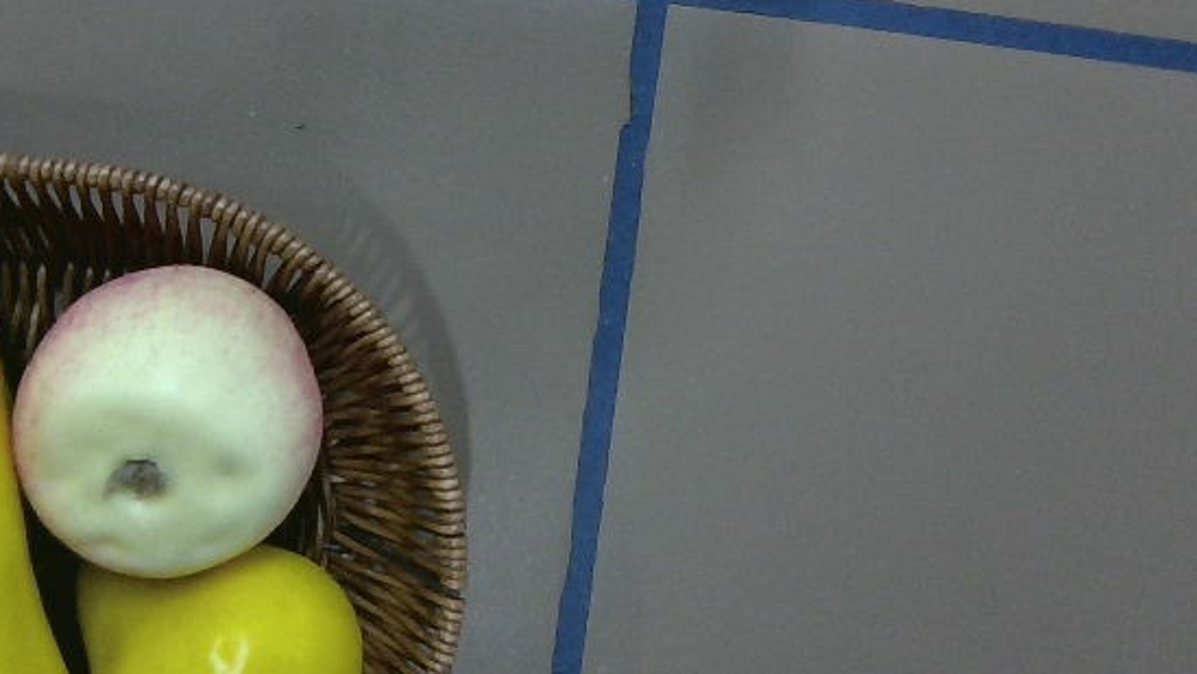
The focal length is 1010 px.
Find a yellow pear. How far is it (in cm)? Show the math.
Pixel: (225, 655)
Opposite edges: (88, 646), (363, 646)
Size in pixels = 363 - 88 = 275 px
Physical size ≈ 7.4 cm
Depth = focal length × physical size / size in pixels = 1010 × 7.4 / 275 = 27.2 cm
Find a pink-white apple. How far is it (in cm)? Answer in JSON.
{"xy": [168, 422], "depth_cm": 25.1}
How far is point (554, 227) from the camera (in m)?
0.332
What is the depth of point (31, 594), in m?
0.254
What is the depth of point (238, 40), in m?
0.324
